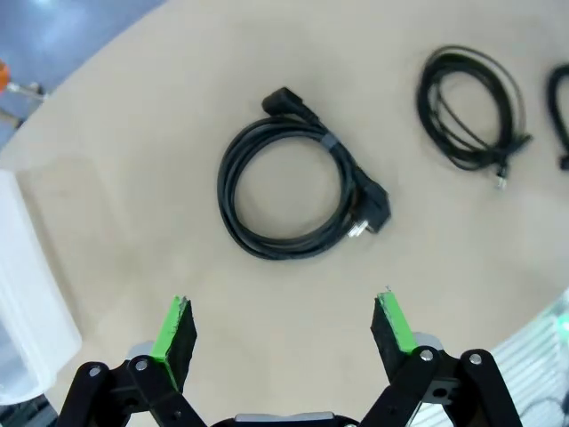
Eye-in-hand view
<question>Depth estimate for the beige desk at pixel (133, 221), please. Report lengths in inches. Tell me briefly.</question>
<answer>About 14.0 inches from the camera.</answer>
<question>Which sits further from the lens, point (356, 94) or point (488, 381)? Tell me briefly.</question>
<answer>point (356, 94)</answer>
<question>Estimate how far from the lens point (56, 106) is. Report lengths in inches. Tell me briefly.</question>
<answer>14.0 inches, roughly.</answer>
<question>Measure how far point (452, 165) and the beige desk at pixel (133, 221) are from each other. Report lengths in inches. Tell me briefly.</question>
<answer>Somewhere around 14.7 inches.</answer>
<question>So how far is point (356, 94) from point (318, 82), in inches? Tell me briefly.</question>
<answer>Roughly 1.7 inches in a straight line.</answer>
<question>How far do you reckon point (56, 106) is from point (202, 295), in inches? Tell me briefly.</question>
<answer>13.2 inches</answer>
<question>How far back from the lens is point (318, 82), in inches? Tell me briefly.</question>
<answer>12.9 inches or so.</answer>
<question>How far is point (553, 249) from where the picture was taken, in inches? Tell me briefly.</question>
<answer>Estimated at 12.6 inches.</answer>
